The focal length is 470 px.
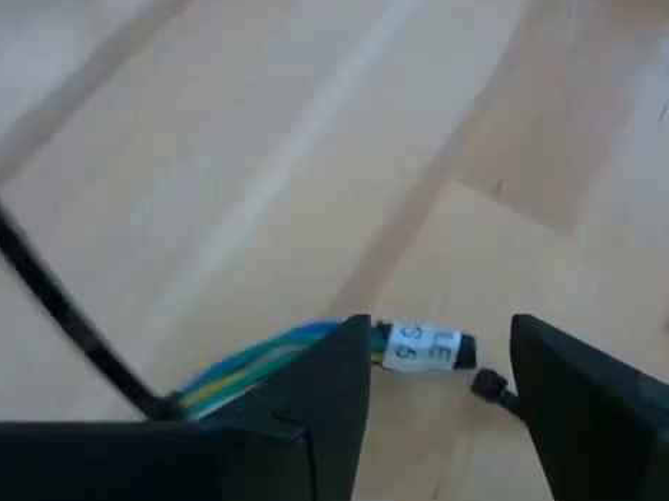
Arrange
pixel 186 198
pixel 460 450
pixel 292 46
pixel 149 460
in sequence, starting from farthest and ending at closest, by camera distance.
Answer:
pixel 292 46
pixel 186 198
pixel 460 450
pixel 149 460

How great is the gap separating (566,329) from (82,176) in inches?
6.00

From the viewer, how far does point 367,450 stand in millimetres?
118

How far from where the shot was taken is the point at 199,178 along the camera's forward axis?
0.15m

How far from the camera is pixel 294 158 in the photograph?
0.494ft

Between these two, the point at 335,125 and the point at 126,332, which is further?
the point at 335,125

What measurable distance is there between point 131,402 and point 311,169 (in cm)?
8.3

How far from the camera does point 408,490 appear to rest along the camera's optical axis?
0.375 ft

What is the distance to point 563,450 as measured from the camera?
7.3 cm

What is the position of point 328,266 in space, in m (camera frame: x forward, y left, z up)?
(0.137, 0.001, -0.005)

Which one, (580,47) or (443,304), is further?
(580,47)

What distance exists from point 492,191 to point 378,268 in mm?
45

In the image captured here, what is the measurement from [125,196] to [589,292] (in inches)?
5.61

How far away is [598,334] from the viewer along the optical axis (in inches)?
4.95

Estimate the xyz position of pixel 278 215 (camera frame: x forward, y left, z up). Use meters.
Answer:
(0.144, 0.016, 0.011)

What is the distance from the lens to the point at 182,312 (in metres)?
0.13

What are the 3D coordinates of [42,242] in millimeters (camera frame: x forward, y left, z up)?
(143, 84, 2)

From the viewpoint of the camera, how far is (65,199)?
0.15 m

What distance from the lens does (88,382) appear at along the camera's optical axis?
0.13 m

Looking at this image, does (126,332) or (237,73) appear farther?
(237,73)

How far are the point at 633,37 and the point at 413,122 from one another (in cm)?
9.5

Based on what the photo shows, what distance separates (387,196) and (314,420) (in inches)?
3.69

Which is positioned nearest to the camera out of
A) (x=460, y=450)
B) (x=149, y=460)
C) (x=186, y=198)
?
(x=149, y=460)
